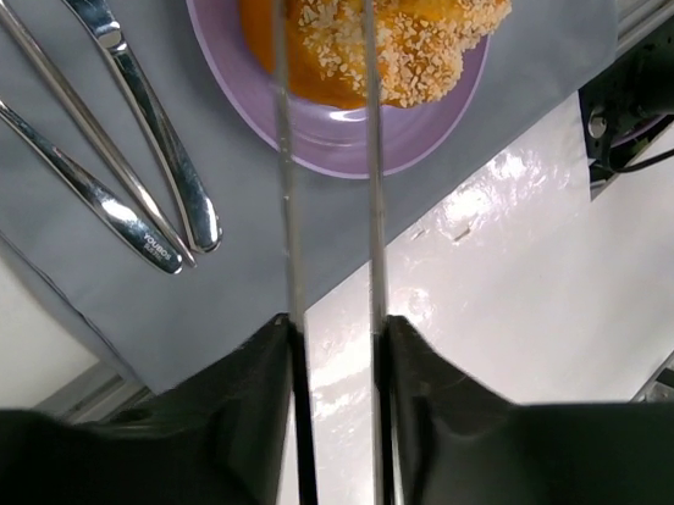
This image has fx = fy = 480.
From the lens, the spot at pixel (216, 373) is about 95 mm away.
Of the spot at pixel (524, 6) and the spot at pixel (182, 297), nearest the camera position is the spot at pixel (182, 297).
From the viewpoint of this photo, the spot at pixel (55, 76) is 217 mm away.
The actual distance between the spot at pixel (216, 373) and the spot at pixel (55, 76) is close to 188 mm.
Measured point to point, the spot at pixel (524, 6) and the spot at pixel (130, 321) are 349 mm apart.
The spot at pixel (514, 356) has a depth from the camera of 464 mm.
